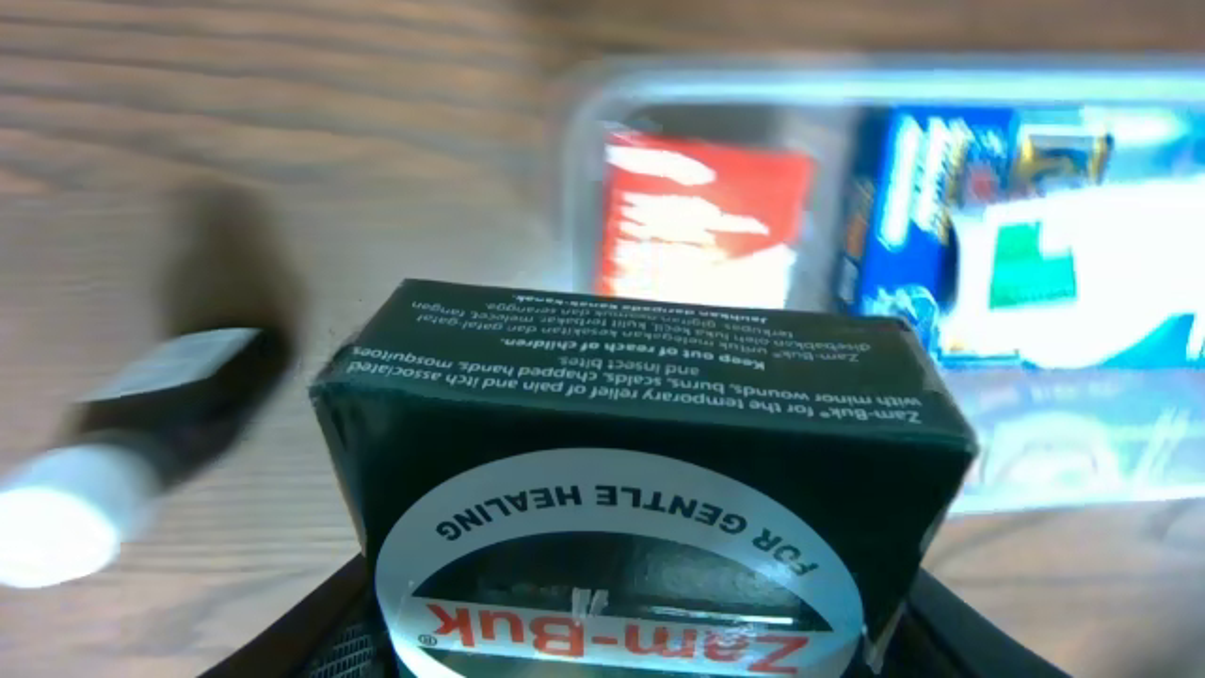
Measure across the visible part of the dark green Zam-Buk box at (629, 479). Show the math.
Actual span ≈ 6.2 cm
Edge pixels: (339, 479), (963, 479)
Span in pixels = 963 - 339 = 624 px
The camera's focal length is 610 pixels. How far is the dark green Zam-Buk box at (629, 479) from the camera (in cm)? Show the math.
Depth = focal length * actual span / span in pixels = 610 * 6.2 / 624 = 6.1 cm
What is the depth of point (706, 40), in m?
0.228
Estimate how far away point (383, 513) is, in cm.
6.5
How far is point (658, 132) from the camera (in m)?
0.239
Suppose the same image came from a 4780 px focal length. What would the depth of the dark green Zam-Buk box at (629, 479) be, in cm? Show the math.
Depth = focal length * actual span / span in pixels = 4780 * 6.2 / 624 = 47.5 cm
